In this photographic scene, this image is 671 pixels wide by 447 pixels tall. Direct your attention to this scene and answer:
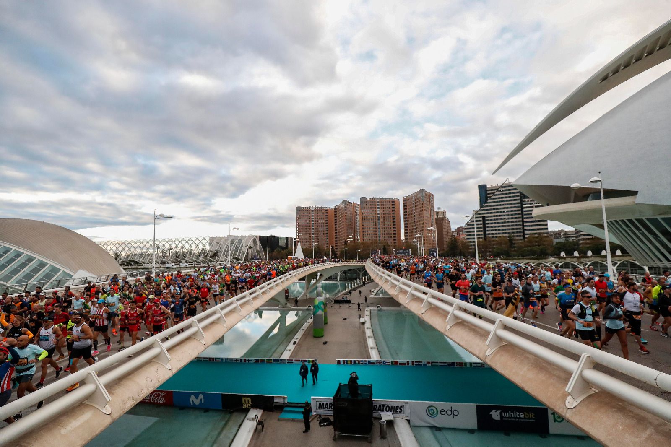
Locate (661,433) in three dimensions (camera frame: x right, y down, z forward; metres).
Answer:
(2.97, 1.91, 2.85)

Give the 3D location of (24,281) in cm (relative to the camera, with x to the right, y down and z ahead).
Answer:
(-2348, 436, 2367)

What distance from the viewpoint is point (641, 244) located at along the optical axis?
30219 millimetres

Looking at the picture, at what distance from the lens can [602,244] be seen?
224 ft

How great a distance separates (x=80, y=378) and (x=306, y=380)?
29.4ft

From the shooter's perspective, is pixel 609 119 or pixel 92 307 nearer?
pixel 92 307

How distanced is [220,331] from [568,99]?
46267mm

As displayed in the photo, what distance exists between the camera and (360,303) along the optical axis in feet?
114

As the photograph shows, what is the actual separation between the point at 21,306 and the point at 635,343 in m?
20.0

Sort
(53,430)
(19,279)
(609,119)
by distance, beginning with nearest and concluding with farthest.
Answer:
(53,430) < (19,279) < (609,119)

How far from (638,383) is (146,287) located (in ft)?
56.4

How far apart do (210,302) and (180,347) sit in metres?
14.7

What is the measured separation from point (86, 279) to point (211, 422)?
17.8 m

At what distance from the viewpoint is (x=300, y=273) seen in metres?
28.2

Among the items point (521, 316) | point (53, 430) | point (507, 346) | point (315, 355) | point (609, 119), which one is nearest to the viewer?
point (53, 430)

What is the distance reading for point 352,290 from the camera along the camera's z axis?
5375 centimetres

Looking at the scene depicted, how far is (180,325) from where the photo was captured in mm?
6883

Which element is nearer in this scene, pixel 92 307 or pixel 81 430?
pixel 81 430

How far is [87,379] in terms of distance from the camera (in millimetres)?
4316

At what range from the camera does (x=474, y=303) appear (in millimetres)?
11188

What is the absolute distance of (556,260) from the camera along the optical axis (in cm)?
5072

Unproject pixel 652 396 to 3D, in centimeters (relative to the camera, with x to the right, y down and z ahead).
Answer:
(264, 144, 261)

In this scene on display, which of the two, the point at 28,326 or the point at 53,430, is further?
the point at 28,326
